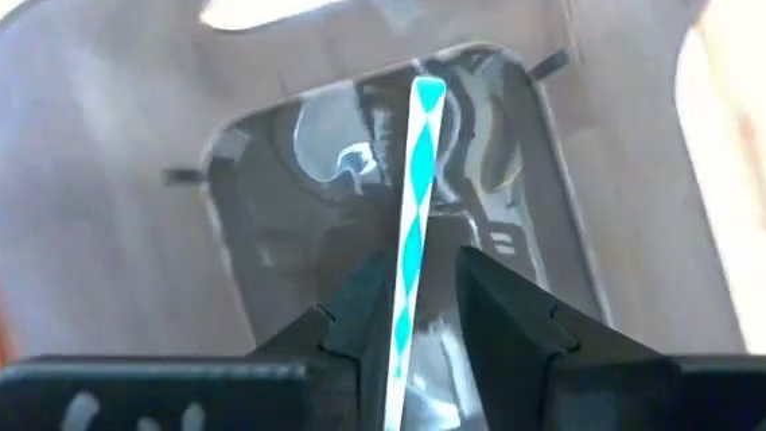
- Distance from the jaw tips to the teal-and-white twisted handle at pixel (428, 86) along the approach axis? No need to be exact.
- approx. 6 centimetres
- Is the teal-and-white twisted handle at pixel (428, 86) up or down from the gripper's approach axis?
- up
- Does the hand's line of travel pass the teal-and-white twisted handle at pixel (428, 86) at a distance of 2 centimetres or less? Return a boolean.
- false
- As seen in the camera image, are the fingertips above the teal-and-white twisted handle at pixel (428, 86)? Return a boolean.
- false
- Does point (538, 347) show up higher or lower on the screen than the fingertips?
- lower
